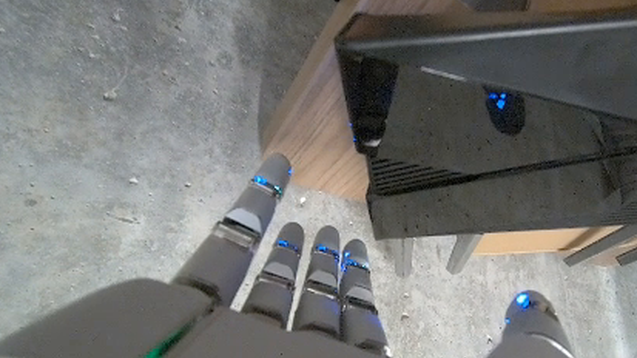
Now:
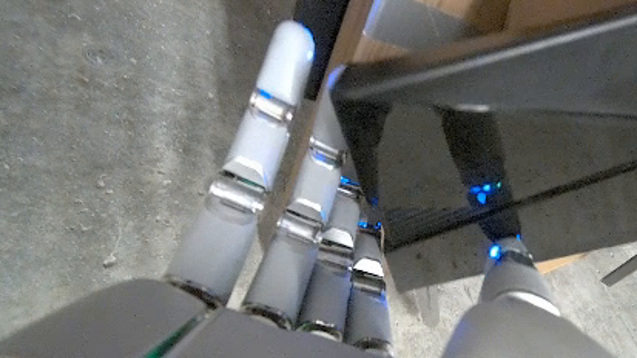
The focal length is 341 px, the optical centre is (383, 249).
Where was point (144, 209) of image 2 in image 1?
[154, 59]
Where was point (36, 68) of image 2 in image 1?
out of view
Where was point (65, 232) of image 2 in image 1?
[73, 52]
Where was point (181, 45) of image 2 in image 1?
out of view
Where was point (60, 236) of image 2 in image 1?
[67, 55]
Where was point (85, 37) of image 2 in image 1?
out of view
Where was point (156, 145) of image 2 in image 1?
[179, 0]
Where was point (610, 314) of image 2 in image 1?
[561, 318]
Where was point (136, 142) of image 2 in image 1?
out of view
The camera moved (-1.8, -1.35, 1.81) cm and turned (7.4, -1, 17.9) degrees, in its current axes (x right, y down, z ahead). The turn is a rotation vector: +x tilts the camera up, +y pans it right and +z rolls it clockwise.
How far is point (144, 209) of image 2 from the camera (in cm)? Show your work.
Same point in image 1: (154, 59)
Lens distortion: small, but non-square pixels can throw off triangulation
Depth ~ 28.1 cm
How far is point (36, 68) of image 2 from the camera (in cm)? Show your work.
Same point in image 1: out of view, so can't triangulate
Depth ~ 29.3 cm
